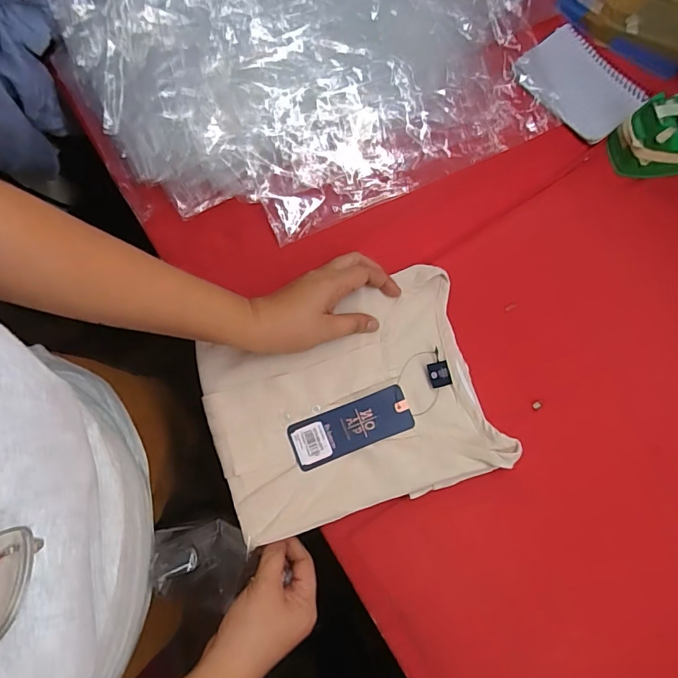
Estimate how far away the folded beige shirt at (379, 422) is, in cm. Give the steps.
Opposite edges: (213, 443), (466, 363)
Actual size: about 26.4 cm
Size in pixels = sqrt((466 - 213)^2 + (443 - 363)^2) = 265 px
Focal length: about 470 px
Depth = focal length * actual size / size in pixels = 470 * 26.4 / 265 = 46.8 cm
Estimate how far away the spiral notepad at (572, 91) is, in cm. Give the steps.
Opposite edges: (535, 45), (621, 123)
Actual size: about 13.0 cm
Size in pixels = sqrt((621 - 535)^2 + (123 - 45)^2) = 116 px
Depth = focal length * actual size / size in pixels = 470 * 13.0 / 116 = 52.7 cm
